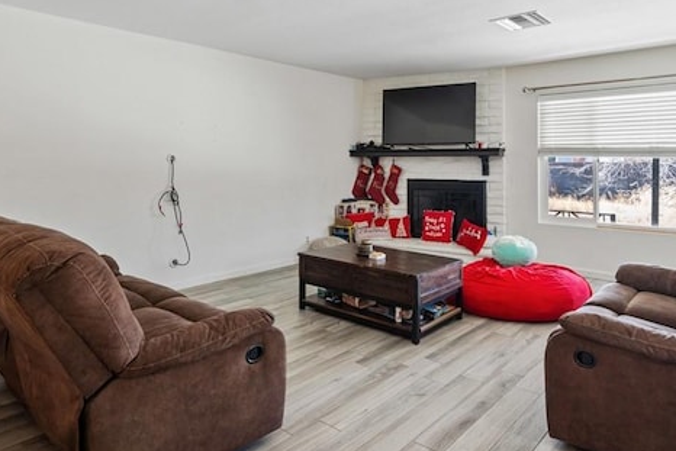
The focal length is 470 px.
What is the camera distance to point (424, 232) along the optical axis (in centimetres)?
589

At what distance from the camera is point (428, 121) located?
5.95 meters

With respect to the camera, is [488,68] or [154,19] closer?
[154,19]

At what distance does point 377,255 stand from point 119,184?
246cm

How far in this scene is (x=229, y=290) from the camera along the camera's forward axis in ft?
15.6

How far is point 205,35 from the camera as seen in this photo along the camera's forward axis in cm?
446

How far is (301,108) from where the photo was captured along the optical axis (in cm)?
589

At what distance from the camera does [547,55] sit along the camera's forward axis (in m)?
4.78

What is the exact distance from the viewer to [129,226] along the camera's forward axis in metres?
4.54

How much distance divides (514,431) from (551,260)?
3500mm

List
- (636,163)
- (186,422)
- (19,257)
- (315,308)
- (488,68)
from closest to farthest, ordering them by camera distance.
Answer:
(19,257)
(186,422)
(315,308)
(636,163)
(488,68)

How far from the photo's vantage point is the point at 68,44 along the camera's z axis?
4.10 meters

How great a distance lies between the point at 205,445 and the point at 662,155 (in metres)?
4.73

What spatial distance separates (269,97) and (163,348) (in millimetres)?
4247

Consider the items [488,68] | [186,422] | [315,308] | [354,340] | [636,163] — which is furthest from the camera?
[488,68]

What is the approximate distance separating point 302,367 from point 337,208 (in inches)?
146

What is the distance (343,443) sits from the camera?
2.09 meters

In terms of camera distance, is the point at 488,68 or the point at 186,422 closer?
the point at 186,422

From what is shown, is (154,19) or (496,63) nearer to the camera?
(154,19)

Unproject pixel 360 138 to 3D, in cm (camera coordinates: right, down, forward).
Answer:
(34, -123, 670)

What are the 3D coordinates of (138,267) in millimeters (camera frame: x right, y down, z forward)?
(-1828, 392, 4616)

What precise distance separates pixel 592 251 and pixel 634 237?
443 mm

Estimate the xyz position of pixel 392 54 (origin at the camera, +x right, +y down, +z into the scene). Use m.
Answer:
(0.59, -1.80, 4.98)
